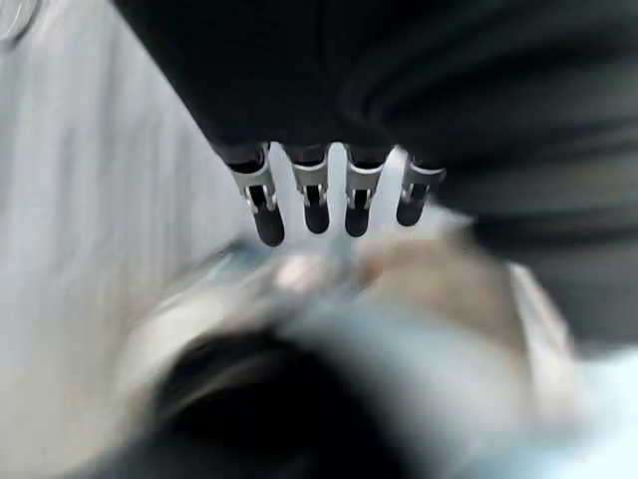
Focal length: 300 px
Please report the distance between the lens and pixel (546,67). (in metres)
approx. 0.050 metres
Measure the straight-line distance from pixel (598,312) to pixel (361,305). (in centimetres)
approx. 14.2 centimetres
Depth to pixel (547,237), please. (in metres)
approx. 0.079 metres
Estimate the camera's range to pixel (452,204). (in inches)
approx. 3.4 inches
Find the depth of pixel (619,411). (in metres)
approx. 0.170 metres
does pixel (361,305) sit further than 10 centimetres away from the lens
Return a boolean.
true
